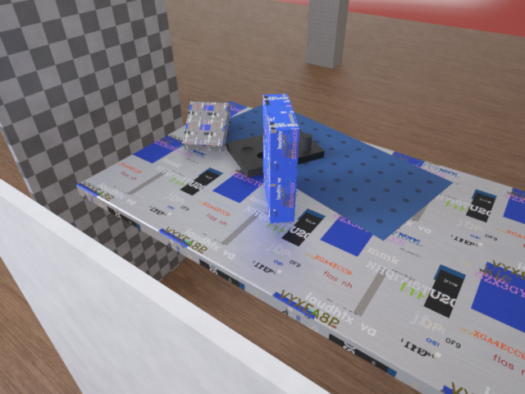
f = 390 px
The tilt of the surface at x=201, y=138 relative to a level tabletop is 30 deg.
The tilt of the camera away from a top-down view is 52 deg.
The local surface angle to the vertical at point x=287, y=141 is 0 deg.
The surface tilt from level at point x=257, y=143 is 0 deg.
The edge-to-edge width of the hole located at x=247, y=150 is 1.1 inches.
